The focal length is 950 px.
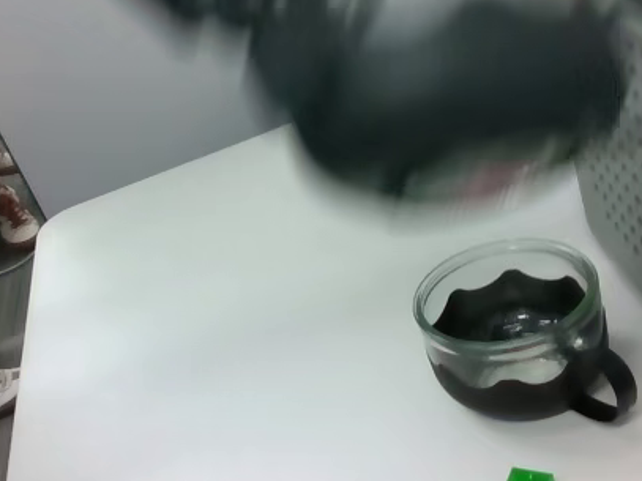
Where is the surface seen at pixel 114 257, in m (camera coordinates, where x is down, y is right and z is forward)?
(0.012, -0.138, 0.634)

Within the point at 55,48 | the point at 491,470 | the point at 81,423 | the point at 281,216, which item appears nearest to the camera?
the point at 491,470

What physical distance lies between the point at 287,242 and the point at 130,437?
16.6 cm

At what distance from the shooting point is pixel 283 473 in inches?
16.67

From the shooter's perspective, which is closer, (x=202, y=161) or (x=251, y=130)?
(x=202, y=161)

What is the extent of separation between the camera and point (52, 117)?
2.845 feet

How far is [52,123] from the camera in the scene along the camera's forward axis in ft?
2.858

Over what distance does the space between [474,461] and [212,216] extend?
300mm

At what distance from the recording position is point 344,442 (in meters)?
0.428

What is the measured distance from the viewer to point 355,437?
0.429 meters

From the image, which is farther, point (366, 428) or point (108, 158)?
point (108, 158)

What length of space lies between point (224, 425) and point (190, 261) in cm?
16.4

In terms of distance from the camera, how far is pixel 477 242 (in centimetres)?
52.5

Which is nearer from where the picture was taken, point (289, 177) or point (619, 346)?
point (619, 346)

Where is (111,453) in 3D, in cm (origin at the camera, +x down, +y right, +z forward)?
(10.5, -10.4, 46.9)

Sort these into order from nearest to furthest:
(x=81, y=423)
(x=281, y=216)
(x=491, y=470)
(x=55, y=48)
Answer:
(x=491, y=470)
(x=81, y=423)
(x=281, y=216)
(x=55, y=48)

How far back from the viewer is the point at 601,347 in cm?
39.6

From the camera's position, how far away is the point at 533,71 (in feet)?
0.822

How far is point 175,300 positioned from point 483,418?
22.3 centimetres

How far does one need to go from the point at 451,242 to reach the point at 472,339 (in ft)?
0.369

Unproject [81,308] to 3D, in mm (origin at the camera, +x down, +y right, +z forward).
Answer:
(43, -150, 593)

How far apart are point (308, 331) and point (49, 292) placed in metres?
0.208

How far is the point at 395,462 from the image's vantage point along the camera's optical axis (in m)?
0.409
